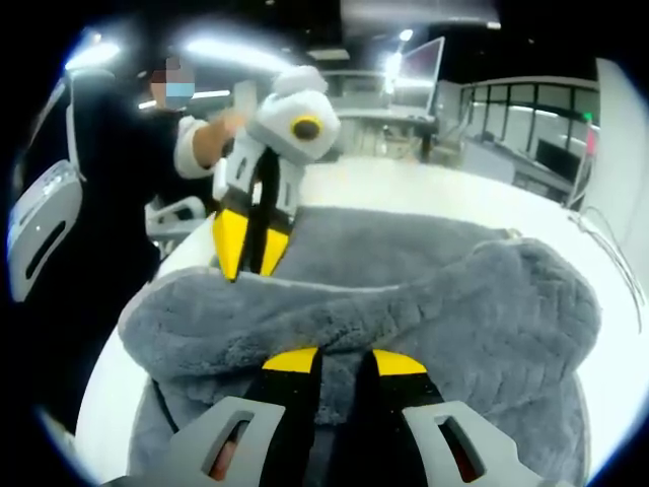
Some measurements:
Estimate how far from the lens the spot at pixel (336, 328) is. Tell me briefly. Maybe 0.112 meters.
Estimate how far from the lens the spot at pixel (309, 214) is. Tell me briefly. Maybe 0.243 meters.
Estimate how far from the lens the spot at pixel (486, 337) is. Tell me briefly. Maybe 0.113 meters.
Estimate how far from the lens the spot at pixel (172, 266) is. Tell me briefly. Maybe 0.184 meters.
